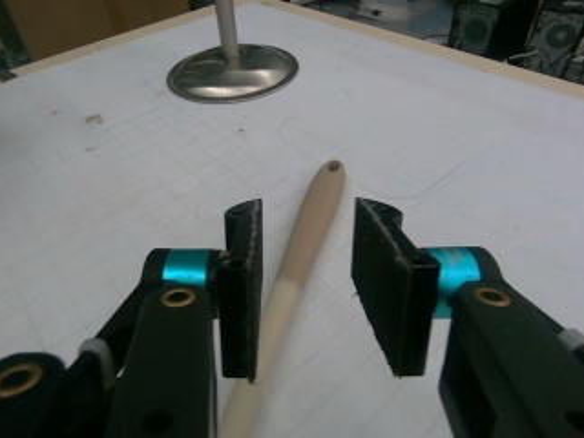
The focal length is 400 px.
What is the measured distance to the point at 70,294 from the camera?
0.229 meters

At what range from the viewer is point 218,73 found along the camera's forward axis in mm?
422

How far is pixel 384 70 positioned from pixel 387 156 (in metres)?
0.158

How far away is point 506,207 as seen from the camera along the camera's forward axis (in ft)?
0.884

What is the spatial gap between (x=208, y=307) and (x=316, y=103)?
34.3 centimetres

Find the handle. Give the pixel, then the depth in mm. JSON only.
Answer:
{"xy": [318, 208], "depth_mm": 255}

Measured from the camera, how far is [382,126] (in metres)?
0.346

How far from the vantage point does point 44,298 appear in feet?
0.748

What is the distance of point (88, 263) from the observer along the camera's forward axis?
0.247 meters

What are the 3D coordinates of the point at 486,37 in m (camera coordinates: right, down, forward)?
(0.714, -0.670, 1.498)

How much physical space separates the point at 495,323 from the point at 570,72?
2035 mm

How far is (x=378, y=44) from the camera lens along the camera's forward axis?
479 millimetres

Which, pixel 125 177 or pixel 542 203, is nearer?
pixel 542 203

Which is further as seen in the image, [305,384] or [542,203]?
[542,203]

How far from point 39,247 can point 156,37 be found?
0.395 meters

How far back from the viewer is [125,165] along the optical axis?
324 millimetres

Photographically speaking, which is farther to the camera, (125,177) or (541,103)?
(541,103)

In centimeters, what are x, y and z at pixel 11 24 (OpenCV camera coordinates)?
(-147.4, -102.4, 198.2)
